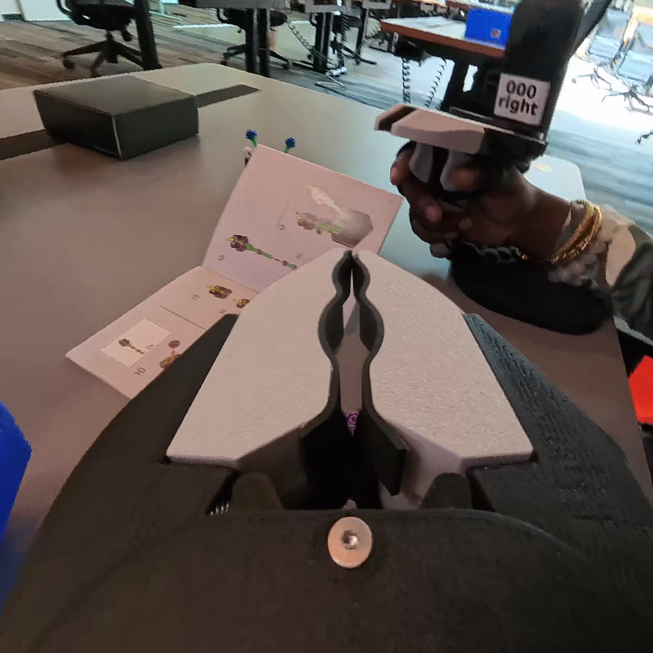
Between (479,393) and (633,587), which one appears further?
(479,393)

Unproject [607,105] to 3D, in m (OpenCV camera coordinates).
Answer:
(3.603, -2.858, 4.252)

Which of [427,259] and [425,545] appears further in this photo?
[427,259]

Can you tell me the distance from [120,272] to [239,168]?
0.691 feet

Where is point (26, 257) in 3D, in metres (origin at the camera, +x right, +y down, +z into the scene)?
(-0.207, -0.052, 0.276)

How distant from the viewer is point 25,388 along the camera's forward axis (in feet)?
0.680

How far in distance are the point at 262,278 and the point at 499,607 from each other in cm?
24.1

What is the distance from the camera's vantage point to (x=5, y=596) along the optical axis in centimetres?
15.3

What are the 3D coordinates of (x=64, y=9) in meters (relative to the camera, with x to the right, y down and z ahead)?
(-1.815, -2.230, 2.511)

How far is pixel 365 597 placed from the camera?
0.049m

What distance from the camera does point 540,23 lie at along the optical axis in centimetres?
22.2

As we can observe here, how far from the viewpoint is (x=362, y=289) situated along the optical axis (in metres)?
0.105

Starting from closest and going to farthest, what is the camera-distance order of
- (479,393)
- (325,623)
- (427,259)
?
(325,623), (479,393), (427,259)

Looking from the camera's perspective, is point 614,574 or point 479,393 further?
point 479,393

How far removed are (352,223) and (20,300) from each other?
0.695 ft

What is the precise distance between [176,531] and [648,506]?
68 millimetres

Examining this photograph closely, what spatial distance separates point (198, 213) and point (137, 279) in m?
0.101

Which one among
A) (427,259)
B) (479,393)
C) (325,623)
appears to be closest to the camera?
(325,623)

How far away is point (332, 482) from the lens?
190mm

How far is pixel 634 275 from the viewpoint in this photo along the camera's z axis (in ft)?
0.916

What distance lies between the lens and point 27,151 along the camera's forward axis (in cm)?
38.5

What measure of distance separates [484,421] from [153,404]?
0.205 ft

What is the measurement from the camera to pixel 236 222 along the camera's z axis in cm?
27.4
